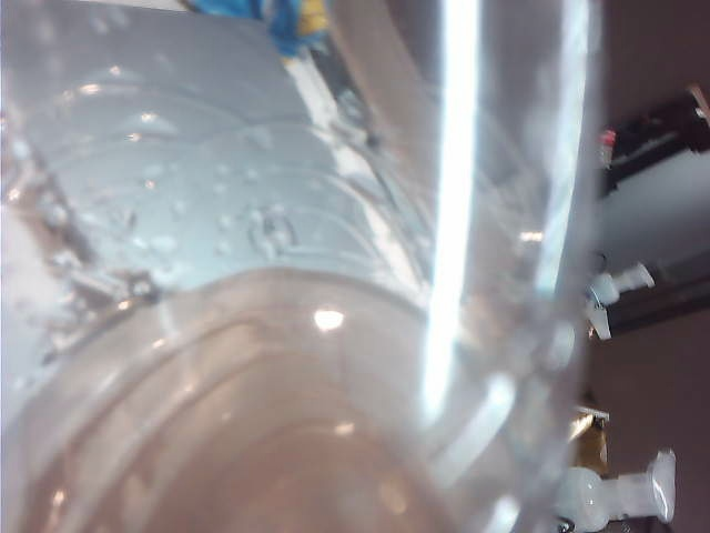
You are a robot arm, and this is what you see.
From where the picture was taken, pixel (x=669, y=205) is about 18.8 inches away.
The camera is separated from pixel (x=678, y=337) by 20.2 inches.
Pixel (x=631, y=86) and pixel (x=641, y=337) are 9.9 inches apart.
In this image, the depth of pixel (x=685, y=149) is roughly 17.9 inches.
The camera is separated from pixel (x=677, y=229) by 19.0 inches.
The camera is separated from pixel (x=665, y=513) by 13.0 inches.
